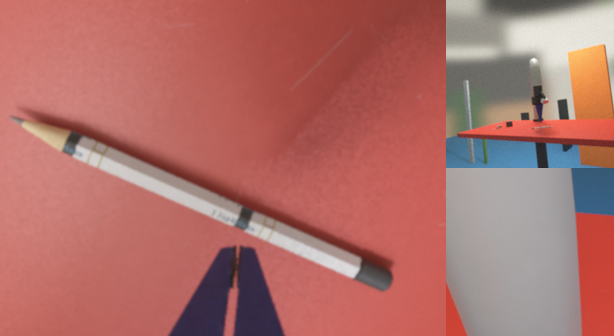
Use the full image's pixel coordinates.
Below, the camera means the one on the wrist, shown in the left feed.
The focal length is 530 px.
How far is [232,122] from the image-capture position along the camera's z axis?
171 mm

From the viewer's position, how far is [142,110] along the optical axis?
172 mm

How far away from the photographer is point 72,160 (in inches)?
7.11

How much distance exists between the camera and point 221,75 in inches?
6.50

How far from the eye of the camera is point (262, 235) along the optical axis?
0.177 meters

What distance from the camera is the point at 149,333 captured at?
0.207 metres

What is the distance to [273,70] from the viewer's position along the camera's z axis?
16.3 centimetres
